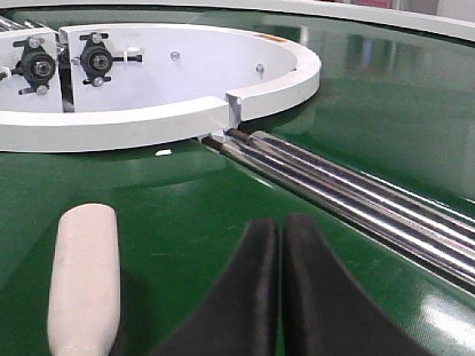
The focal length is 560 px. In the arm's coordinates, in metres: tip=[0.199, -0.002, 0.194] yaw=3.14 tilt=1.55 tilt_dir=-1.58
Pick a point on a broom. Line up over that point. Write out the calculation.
Broom: pixel (84, 283)
Spot straight below the gripper: (276, 256)
Error right in the picture ≈ -0.100 m
Error up in the picture ≈ 0.165 m (measured in the arm's xy plane; from this camera angle, the point appears below the landing spot)
Picture right, in the arm's axes = (cos(yaw), sin(yaw)) = (cos(3.14), sin(3.14)) = (-1.000, 0.002)
Picture up, in the arm's axes = (-sin(yaw), cos(yaw)) = (-0.002, -1.000)
Move = error right * picture right + error up * picture up = -0.100 * (-1.000, 0.002) + 0.165 * (-0.002, -1.000) = (0.100, -0.165) m
Goal = tip + move = (0.199, -0.002) + (0.100, -0.165) = (0.299, -0.167) m
Length of the move = sqrt(0.100^2 + (-0.165)^2) = 0.193 m
Already lined up (within 0.02 m)? 0.193 >= 0.02, so no
